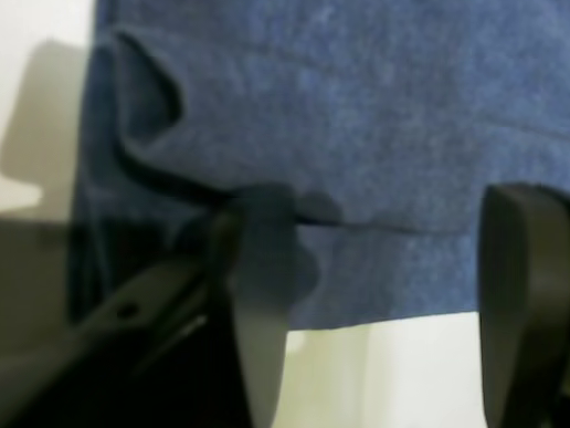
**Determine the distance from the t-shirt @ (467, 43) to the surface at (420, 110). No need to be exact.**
29 mm

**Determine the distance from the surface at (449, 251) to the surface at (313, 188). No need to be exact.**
57 mm

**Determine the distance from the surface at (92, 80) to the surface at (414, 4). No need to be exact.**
92 mm

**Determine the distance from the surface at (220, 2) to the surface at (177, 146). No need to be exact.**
34 mm

